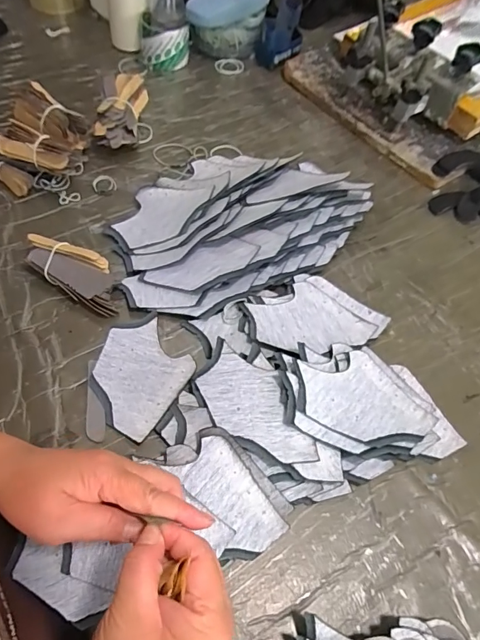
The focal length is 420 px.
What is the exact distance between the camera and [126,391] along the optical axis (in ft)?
1.37

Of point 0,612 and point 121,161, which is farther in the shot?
point 121,161

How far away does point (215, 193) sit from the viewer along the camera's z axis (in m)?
0.55

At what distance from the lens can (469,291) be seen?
1.841 ft

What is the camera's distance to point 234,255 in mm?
502

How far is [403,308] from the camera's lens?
53.7cm

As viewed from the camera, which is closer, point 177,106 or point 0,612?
point 0,612

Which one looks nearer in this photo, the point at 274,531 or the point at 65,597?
the point at 65,597

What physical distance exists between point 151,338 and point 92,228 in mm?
183

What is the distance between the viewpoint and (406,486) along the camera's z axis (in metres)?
0.41

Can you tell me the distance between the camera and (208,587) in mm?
227

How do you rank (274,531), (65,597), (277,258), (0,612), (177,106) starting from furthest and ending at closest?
(177,106) → (277,258) → (274,531) → (65,597) → (0,612)

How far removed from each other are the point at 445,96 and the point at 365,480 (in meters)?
0.56

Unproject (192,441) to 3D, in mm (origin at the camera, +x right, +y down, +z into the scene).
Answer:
(-48, 118, 387)

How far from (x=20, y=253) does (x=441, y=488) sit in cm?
52.1

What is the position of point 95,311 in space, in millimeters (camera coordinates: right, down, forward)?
(-169, -5, 467)

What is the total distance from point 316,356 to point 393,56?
506mm

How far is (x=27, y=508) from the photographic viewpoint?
24.1cm

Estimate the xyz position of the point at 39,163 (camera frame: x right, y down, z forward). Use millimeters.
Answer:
(-264, -197, 545)

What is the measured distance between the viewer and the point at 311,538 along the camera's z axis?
1.210 feet

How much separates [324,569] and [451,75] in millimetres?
661

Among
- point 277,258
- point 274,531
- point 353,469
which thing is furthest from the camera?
point 277,258

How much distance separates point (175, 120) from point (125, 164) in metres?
0.13
